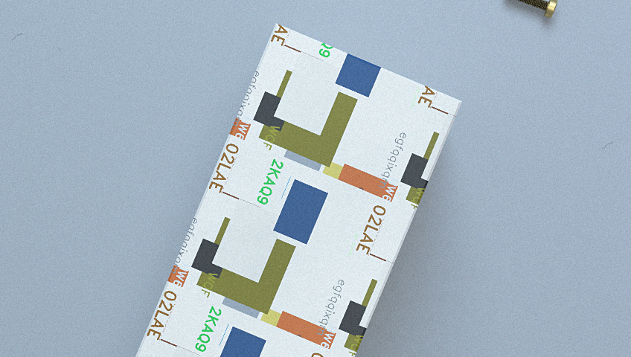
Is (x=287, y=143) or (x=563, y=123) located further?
(x=563, y=123)

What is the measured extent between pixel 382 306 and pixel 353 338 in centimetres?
7.9

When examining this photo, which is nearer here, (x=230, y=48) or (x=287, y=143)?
(x=287, y=143)

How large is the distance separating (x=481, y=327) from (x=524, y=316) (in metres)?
0.017

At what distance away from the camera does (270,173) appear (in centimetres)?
57.5

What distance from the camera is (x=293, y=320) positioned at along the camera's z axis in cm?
57.5

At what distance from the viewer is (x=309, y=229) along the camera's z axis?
1.886 ft

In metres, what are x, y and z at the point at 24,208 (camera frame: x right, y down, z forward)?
(-0.109, 0.011, 0.653)

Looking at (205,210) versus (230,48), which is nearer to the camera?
(205,210)

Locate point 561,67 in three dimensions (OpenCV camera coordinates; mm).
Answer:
(93, -42, 653)

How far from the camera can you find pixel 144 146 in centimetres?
65.3

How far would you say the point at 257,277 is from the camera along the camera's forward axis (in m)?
0.575

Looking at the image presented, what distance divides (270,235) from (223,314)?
30mm

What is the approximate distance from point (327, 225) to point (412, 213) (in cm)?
2.8

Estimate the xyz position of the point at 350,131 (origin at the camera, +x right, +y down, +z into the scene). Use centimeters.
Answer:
(1.1, -1.6, 57.5)

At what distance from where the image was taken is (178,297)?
0.575 meters

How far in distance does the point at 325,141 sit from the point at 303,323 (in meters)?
0.061

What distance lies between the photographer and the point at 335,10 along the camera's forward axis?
65.4cm

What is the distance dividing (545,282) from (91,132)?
18.0cm

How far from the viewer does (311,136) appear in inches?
22.65

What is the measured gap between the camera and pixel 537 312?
2.140 feet
